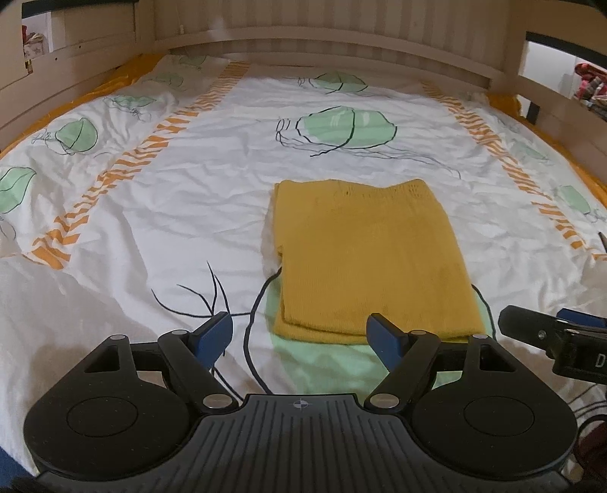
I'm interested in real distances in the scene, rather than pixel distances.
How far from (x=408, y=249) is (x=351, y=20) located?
129.8cm

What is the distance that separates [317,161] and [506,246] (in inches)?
13.01

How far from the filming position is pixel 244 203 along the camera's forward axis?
36.0 centimetres

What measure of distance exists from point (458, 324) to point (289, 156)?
387 mm

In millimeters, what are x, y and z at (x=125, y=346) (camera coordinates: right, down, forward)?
(-59, 31, 79)

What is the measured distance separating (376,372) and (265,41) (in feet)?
4.644

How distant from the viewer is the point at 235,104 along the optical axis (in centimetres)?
71.4

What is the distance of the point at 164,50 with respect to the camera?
102.6cm

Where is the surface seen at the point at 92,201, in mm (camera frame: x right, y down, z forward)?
(-329, -84, 355)

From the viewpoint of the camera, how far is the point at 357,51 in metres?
1.077

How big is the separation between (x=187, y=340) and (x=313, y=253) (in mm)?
177

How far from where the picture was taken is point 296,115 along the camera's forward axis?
0.634 m

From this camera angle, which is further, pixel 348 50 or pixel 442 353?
pixel 348 50

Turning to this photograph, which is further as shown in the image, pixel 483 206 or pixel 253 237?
pixel 483 206

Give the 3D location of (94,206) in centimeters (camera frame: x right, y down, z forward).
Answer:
(-28.0, -6.4, 30.8)

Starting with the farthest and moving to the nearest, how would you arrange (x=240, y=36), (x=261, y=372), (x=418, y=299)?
(x=240, y=36)
(x=418, y=299)
(x=261, y=372)

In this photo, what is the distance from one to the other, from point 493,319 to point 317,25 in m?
1.374

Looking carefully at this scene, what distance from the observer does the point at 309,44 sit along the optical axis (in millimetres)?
1067

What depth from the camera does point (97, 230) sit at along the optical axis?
0.282 m

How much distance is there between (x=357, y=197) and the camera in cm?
33.3

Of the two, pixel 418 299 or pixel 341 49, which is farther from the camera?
pixel 341 49

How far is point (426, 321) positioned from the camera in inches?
8.59

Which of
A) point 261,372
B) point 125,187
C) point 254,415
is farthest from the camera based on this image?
point 125,187
